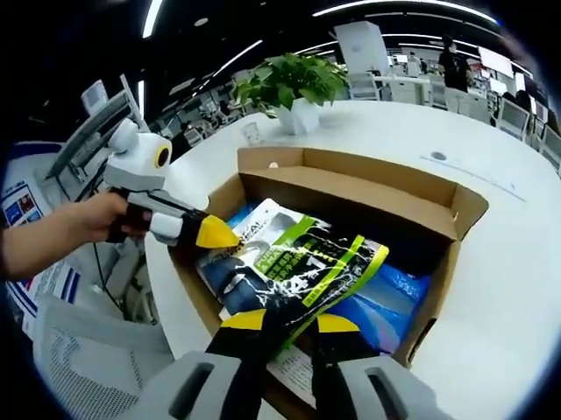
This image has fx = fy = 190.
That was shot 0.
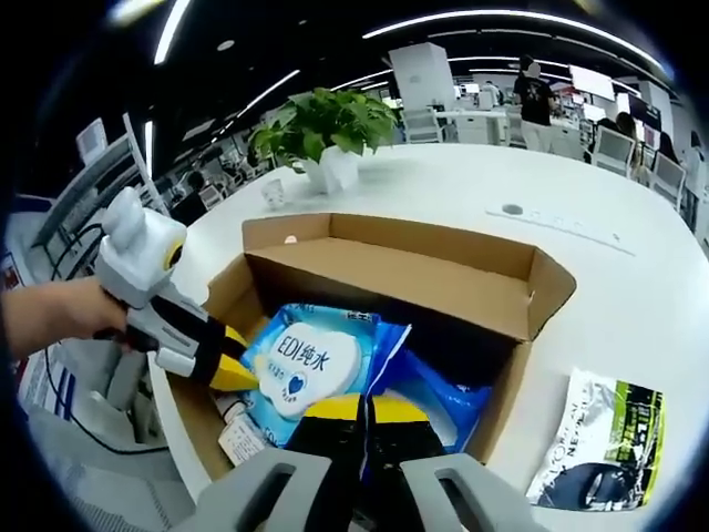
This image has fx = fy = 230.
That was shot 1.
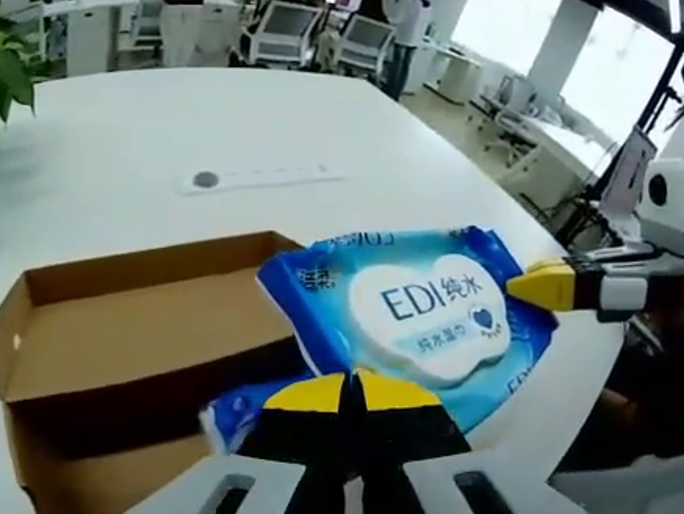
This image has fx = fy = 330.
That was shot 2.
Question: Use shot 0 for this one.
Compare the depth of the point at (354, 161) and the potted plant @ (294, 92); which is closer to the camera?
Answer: The point at (354, 161)

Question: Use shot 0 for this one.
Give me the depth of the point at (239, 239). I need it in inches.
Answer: 7.7 inches

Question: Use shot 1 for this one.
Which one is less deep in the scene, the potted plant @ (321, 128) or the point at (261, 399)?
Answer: The point at (261, 399)

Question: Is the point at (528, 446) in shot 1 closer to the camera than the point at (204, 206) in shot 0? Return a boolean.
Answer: True

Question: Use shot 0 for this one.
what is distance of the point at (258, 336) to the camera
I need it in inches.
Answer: 3.0 inches

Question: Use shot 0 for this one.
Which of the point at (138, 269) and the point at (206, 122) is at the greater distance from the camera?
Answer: The point at (206, 122)

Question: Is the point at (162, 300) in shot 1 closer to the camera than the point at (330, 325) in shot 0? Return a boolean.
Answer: False

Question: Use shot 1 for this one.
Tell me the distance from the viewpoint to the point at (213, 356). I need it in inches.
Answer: 6.1 inches

